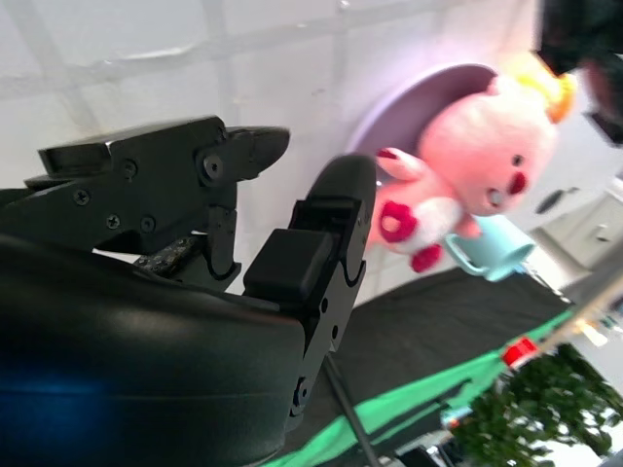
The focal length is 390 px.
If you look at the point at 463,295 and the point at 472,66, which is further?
the point at 463,295

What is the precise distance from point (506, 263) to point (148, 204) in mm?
538

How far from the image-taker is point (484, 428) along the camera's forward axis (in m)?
3.540

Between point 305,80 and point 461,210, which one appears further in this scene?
point 461,210

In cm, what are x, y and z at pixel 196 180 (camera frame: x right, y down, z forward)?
(-2.8, -1.3, 9.2)

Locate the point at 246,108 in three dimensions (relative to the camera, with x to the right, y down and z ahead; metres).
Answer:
(-0.050, -0.094, 0.283)

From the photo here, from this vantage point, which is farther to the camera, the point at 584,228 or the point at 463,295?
the point at 584,228

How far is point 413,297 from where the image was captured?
39.65 inches

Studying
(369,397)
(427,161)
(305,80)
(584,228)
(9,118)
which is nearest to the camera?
(9,118)

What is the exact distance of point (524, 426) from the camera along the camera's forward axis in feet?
11.423

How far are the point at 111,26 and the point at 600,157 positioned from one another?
0.778 m

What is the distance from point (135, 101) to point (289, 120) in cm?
11.5

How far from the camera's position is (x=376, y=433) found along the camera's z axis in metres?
1.026

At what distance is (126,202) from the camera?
0.077 metres

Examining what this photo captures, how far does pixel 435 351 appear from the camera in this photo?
0.927 metres

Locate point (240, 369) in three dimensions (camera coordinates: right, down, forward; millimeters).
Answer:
(-13, 24, 70)

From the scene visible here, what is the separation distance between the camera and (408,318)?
967mm

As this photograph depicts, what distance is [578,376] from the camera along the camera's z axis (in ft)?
11.934

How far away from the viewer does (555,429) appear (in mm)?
3452

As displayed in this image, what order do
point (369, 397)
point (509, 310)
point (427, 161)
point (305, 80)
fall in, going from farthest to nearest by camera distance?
1. point (509, 310)
2. point (369, 397)
3. point (427, 161)
4. point (305, 80)

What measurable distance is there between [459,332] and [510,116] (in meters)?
0.772

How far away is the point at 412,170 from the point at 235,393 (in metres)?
0.289

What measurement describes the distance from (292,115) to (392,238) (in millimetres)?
134
